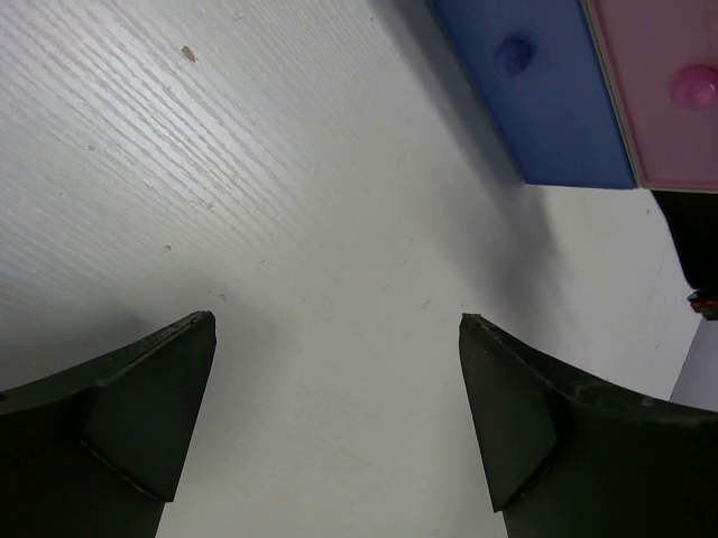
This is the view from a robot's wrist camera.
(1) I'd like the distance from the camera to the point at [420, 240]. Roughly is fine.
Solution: ~28 cm
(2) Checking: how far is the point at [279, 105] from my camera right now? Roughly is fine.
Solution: ~21 cm
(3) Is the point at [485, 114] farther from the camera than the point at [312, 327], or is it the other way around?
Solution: The point at [485, 114]
